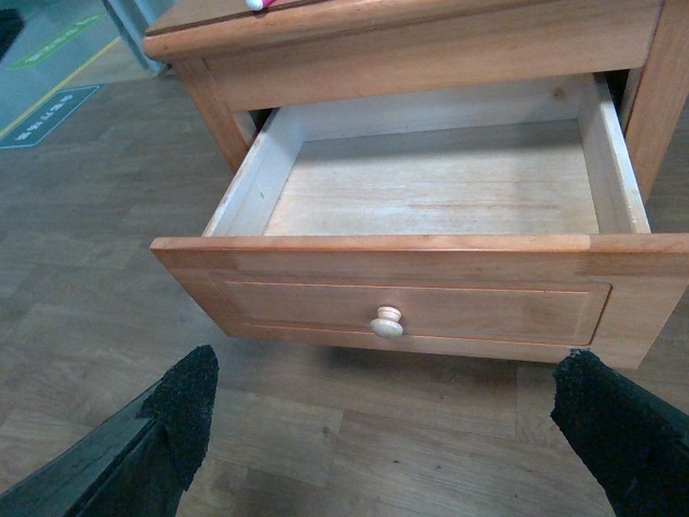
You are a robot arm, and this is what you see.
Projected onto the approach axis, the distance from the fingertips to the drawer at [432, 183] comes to 36.7 cm.
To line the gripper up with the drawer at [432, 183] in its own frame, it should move 8.4 cm right and 8.6 cm down.
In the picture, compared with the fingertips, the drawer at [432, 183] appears higher.
